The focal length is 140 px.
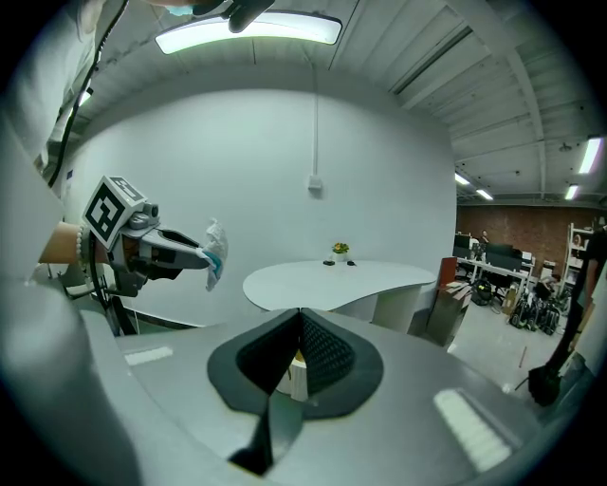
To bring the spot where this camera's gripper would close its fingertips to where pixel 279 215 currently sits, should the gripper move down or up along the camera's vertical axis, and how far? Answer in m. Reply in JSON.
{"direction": "up", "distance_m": 0.221}

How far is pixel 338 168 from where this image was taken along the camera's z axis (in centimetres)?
102.3

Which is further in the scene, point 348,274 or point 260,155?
point 260,155

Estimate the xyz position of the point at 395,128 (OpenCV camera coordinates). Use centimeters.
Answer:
(89.6, -108.3, 104.6)

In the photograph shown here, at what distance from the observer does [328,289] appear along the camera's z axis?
60.9 cm

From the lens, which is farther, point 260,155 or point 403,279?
point 260,155

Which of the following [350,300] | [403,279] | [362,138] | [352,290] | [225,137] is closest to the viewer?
[350,300]

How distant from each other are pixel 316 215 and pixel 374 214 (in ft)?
1.627

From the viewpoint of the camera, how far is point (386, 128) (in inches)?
40.74

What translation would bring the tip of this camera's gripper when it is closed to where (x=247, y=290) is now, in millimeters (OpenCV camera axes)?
(-229, 164, 455)

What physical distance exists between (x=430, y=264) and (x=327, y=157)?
5.085ft

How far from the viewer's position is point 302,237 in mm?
1047

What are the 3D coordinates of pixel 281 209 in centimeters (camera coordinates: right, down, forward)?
(-15.8, -21.6, 100.3)

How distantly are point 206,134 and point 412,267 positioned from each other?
75.01 inches

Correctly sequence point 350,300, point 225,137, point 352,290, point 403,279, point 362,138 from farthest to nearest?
point 362,138 > point 225,137 > point 403,279 > point 352,290 > point 350,300

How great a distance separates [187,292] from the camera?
38.02 inches

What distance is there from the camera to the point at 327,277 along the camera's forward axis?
75.0 cm

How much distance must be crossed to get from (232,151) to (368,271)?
4.171 ft

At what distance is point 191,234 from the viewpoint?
0.926 m

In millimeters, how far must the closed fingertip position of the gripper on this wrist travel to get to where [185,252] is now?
164

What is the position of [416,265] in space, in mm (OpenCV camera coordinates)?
(1173, 267, 1241)

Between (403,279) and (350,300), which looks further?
(403,279)

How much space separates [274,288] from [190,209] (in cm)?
90.1

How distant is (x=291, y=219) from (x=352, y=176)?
592 mm

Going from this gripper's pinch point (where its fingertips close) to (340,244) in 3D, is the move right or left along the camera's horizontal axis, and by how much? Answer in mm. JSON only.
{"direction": "right", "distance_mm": 277}

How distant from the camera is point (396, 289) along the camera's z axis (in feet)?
2.049

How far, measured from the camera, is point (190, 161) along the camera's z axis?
0.858 meters
